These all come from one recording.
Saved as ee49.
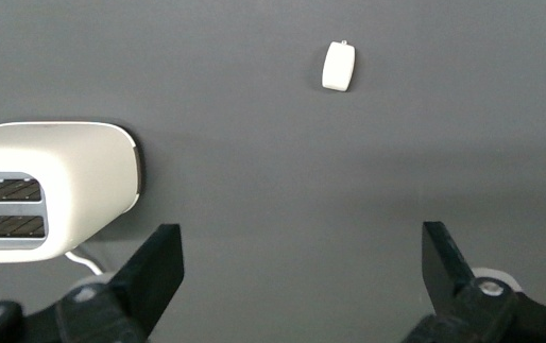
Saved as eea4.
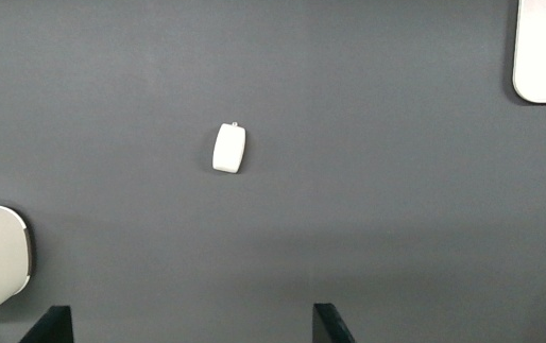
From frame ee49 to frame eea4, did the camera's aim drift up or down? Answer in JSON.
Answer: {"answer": "up"}
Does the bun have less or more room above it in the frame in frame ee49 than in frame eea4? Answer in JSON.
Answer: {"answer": "less"}
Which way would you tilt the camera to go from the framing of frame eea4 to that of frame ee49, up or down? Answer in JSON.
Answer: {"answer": "down"}
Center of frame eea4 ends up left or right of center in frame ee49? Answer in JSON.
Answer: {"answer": "right"}
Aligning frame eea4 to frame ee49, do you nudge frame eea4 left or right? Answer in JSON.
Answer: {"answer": "right"}
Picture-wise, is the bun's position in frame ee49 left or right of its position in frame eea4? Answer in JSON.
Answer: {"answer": "right"}
